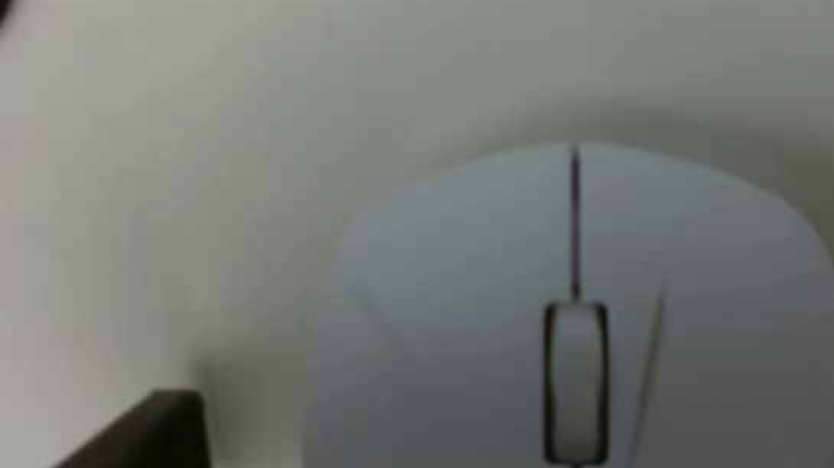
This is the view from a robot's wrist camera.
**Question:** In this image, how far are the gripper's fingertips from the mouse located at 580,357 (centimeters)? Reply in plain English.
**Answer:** The gap from the gripper tips to the mouse located at 580,357 is around 2.7 cm.

